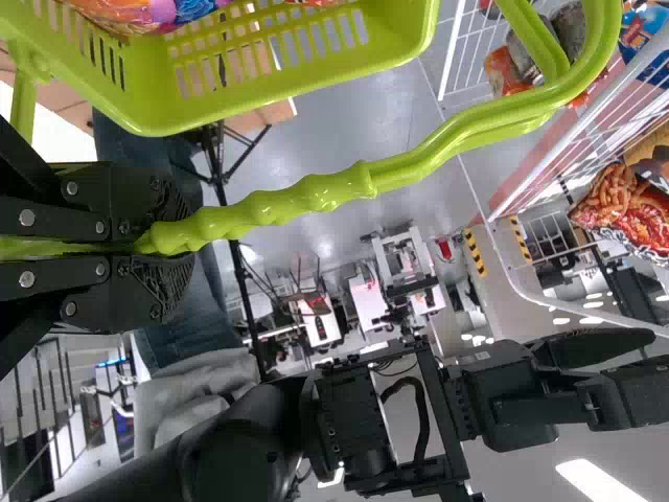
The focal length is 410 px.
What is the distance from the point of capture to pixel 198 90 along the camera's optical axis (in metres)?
0.361

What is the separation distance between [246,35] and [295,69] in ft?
0.173

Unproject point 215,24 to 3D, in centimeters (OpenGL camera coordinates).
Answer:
(-10.2, 19.2, -35.2)

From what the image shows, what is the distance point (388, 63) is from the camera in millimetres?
340

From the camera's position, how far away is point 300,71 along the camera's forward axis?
35.4cm

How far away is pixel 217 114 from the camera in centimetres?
35.9

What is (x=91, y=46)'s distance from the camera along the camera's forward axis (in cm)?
27.7

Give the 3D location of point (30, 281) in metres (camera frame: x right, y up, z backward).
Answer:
(-0.087, -0.010, -0.116)

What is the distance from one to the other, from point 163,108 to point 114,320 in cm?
25.2

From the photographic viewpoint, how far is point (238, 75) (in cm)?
36.0

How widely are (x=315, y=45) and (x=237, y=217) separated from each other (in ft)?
0.845

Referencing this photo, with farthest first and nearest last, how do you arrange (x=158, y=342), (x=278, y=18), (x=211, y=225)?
(x=158, y=342)
(x=278, y=18)
(x=211, y=225)

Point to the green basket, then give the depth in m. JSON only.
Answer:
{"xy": [209, 110], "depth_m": 0.357}

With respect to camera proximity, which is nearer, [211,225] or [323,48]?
[211,225]

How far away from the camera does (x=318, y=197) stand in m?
0.158

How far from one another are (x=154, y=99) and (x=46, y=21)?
0.106 meters

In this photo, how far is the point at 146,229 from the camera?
6.93 inches
